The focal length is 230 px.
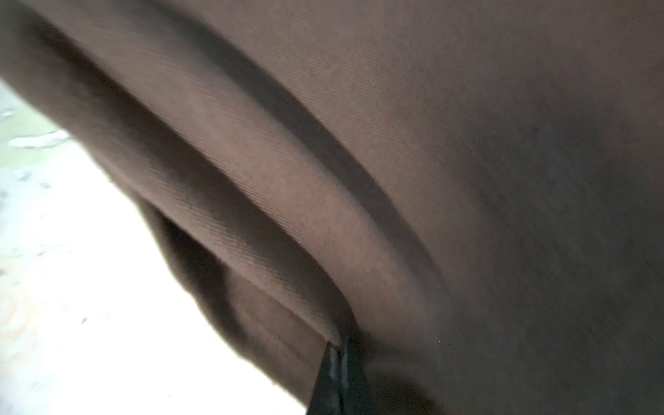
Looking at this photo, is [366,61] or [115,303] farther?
[115,303]

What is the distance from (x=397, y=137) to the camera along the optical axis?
0.090 m

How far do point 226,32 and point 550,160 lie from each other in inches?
5.27

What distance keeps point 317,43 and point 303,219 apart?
0.201 feet

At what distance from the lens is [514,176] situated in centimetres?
9.5

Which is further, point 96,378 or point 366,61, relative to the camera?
point 96,378

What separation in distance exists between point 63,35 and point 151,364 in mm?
125

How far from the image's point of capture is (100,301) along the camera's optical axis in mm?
109

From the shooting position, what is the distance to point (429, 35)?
89mm

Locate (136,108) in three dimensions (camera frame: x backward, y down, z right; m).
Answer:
(-0.079, -0.033, -0.068)

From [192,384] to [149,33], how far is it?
0.136m

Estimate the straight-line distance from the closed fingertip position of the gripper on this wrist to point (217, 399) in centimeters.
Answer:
6.6

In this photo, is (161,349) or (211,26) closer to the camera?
(211,26)

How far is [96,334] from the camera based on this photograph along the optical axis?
10.9 centimetres

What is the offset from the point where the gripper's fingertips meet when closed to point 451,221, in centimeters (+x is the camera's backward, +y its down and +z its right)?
(-0.1, -4.7, 4.8)

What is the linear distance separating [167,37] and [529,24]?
135 millimetres

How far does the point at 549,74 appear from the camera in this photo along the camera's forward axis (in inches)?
3.72

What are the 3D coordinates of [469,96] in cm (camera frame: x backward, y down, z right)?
(-9.3, -4.3, 5.3)

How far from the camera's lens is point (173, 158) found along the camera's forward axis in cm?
7.9

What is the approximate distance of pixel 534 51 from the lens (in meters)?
0.094

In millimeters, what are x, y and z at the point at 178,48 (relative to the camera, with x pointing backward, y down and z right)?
(-77, -51, -52)

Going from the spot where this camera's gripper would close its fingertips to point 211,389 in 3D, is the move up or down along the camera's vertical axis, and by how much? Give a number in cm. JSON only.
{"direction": "down", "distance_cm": 2.8}

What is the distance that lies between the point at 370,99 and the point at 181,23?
70mm

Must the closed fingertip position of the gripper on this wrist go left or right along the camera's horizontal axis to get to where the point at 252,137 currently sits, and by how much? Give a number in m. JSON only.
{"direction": "left", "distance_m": 0.028}

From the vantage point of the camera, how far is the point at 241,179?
0.085m
